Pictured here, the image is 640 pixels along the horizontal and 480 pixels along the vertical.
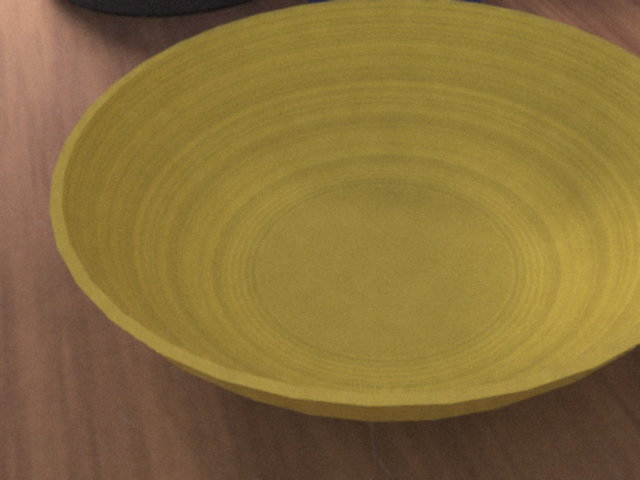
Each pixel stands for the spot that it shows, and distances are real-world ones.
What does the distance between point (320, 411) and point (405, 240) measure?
98 millimetres

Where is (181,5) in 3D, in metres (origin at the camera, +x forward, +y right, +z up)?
(0.385, -0.061, 0.103)

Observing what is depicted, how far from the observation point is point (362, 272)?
25.4 cm

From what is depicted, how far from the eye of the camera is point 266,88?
11.43 inches

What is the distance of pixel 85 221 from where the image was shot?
22.4cm

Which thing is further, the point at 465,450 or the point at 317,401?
the point at 465,450

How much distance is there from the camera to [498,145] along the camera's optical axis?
0.282 metres

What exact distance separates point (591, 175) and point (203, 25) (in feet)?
0.647

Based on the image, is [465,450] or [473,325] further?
[473,325]

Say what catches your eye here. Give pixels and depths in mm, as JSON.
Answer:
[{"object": "bowl", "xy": [366, 206], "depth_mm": 277}]

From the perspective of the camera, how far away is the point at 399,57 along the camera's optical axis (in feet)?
0.968

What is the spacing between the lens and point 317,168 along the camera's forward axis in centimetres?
29.0

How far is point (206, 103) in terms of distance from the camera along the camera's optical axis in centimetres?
28.0

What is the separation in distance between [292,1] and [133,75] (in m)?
0.155

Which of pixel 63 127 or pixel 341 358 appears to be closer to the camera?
pixel 341 358

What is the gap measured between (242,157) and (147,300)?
0.253ft

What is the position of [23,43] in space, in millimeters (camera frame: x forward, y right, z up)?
(381, -129, 85)

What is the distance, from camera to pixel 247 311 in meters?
0.243
